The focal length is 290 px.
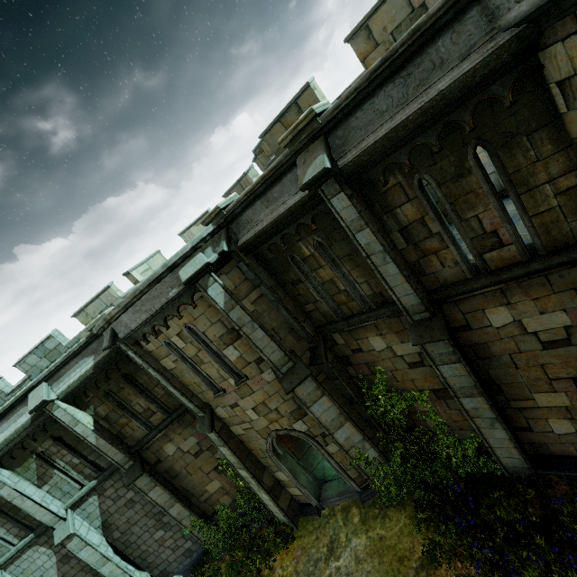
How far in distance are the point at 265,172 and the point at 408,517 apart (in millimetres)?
10795

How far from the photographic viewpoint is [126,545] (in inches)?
487

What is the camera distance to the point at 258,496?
36.9 ft

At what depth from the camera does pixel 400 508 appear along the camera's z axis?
9234 millimetres

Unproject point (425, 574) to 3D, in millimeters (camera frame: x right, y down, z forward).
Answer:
(3601, 7546, 7605)

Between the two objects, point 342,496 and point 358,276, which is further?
point 342,496

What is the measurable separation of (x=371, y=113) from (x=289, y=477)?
1157 centimetres

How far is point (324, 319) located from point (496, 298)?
14.5 feet

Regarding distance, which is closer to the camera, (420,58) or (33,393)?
(420,58)

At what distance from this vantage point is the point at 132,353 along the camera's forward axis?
951 centimetres

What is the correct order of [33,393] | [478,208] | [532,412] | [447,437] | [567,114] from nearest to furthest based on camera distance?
[567,114], [478,208], [532,412], [447,437], [33,393]

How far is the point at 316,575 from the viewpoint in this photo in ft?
30.7

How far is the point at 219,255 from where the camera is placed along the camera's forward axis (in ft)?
26.2

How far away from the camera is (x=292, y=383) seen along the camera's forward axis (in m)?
8.70

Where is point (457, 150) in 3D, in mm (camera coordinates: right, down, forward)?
(2923, -2393, 4988)

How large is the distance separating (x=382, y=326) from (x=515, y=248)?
3548mm

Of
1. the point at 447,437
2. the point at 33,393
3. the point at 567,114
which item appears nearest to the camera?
the point at 567,114

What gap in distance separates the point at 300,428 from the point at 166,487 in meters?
6.82

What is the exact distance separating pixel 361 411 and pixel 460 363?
400 cm

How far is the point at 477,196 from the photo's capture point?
5.28 metres

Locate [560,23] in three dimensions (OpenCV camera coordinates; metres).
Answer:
(3.26, -3.17, 3.46)

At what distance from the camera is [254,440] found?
10383mm

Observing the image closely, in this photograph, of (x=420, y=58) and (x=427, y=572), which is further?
(x=427, y=572)
